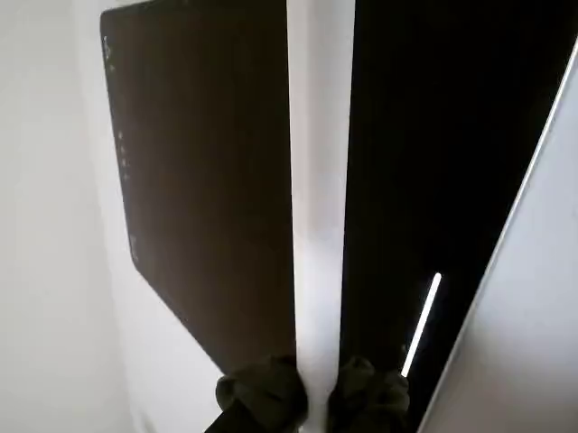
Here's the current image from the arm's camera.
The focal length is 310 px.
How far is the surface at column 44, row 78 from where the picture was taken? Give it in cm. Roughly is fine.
31 cm
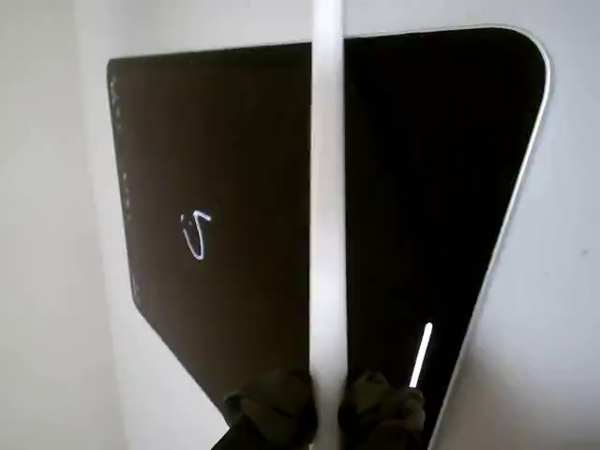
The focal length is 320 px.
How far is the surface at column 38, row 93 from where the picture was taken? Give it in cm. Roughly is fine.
32 cm
